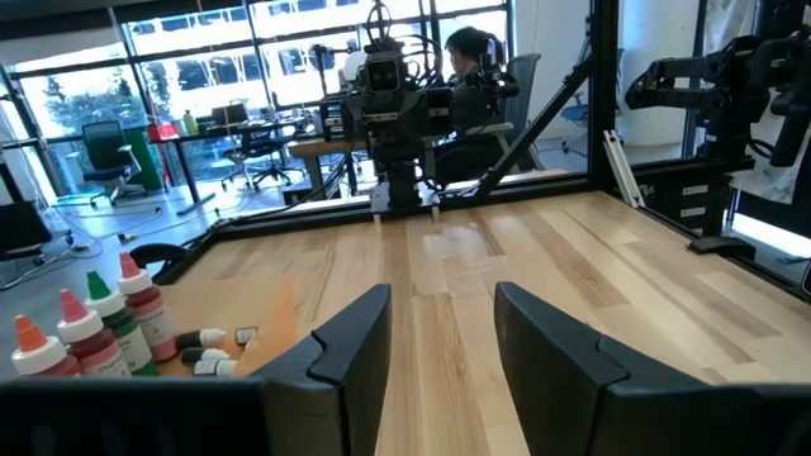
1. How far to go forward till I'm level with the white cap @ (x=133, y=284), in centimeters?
Approx. 25.5 cm
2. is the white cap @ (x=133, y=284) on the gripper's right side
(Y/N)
N
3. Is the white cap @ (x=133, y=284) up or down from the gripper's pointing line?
Down
